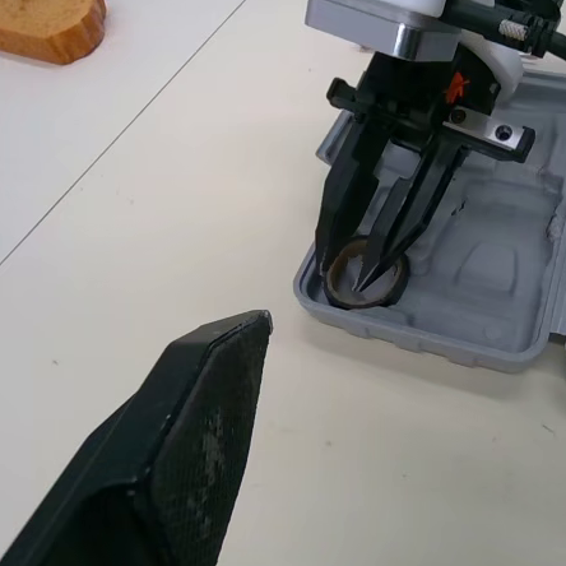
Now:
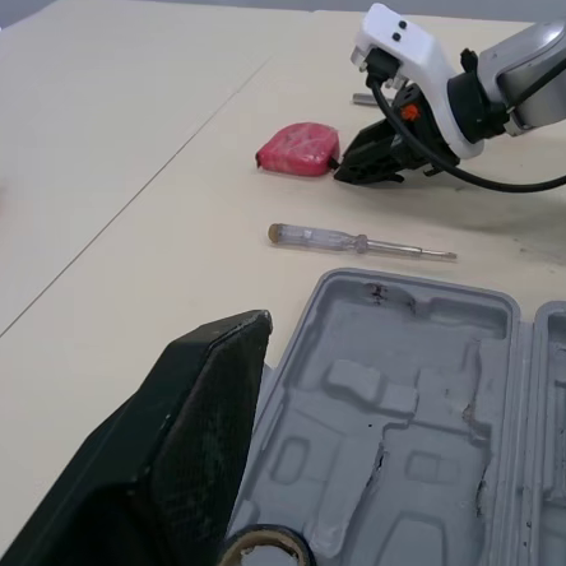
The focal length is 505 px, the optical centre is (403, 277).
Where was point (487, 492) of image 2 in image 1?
[556, 222]
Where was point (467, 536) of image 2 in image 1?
[536, 258]
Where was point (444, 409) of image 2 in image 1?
[520, 171]
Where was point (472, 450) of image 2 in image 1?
[544, 202]
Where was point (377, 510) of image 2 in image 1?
[459, 238]
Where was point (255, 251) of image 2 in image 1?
[346, 52]
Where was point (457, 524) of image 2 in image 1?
[527, 250]
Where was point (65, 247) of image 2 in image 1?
[176, 50]
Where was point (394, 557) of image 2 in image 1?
[473, 269]
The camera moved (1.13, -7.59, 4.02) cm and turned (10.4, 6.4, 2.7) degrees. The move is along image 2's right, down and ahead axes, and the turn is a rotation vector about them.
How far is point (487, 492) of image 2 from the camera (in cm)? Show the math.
Same point in image 1: (556, 222)
Lens distortion: small
Corrected for the turn = (556, 222) rotated by (-10.4, -6.4, -2.7) degrees = (495, 309)
Disparity in y = 309 − 492 = -183 px
Pixels from centre = 309 − 277 = 32 px
Depth = (focal length × move down − pixels from centre × move ahead) / disparity = (505 × (-7.59) − 32 × 4.02) / (-183) = (-3832.95 − 128.64) / (-183) = -3961.59 / (-183) = 21.6 cm
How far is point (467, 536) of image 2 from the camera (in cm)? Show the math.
Same point in image 1: (536, 258)
Lens distortion: small
Corrected for the turn = (536, 258) rotated by (-10.4, -6.4, -2.7) degrees = (479, 345)
Disparity in y = 345 − 536 = -191 px
Pixels from centre = 345 − 277 = 68 px
Depth = (focal length × move down − pixels from centre × move ahead) / disparity = (505 × (-7.59) − 68 × 4.02) / (-191) = (-3832.95 − 273.36) / (-191) = -4106.31 / (-191) = 21.5 cm
